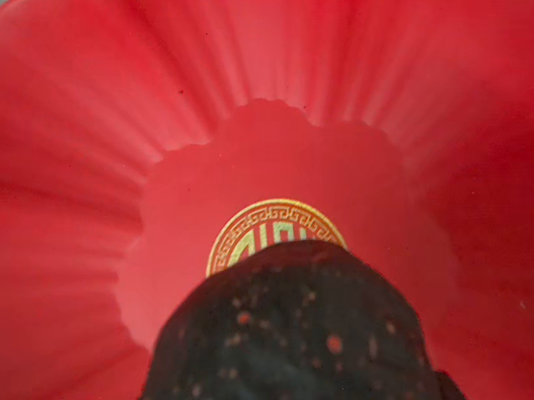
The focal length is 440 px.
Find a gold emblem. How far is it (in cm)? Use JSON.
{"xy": [277, 220], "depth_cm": 17.5}
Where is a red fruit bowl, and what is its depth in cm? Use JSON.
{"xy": [290, 72], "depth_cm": 17.5}
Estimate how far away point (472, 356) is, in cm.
15.3
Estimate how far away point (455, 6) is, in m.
0.141
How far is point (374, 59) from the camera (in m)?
0.162
